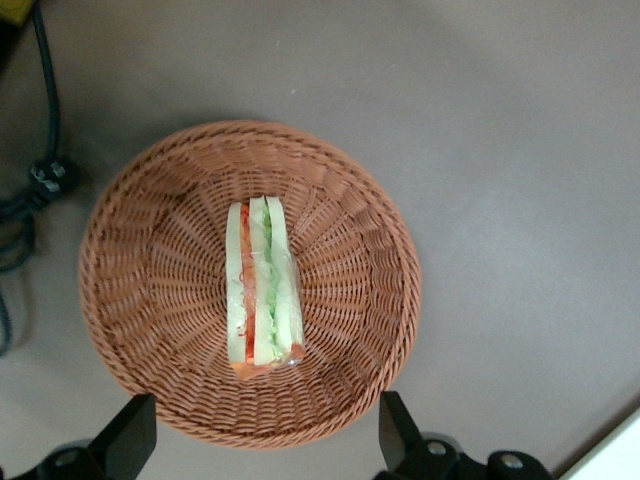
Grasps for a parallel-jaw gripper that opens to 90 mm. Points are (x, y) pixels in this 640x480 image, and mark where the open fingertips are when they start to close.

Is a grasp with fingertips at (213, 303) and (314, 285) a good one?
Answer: Yes

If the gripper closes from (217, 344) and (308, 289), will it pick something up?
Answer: Yes

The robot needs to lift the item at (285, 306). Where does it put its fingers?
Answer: [[217, 306], [310, 284]]

